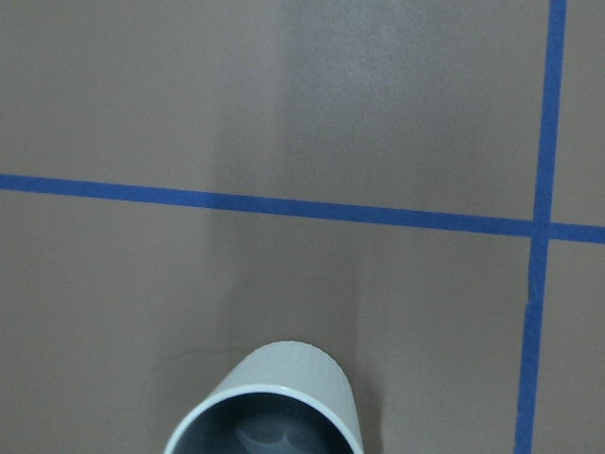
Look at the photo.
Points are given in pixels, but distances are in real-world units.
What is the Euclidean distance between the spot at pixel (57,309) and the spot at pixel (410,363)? Estimated: 21.7cm.
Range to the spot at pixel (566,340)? Roughly 25.0cm.
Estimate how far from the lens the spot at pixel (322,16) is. It's 26.7cm away.
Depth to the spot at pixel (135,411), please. Roughly 26.4cm from the viewpoint.
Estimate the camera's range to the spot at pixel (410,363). Roughly 25.5cm.
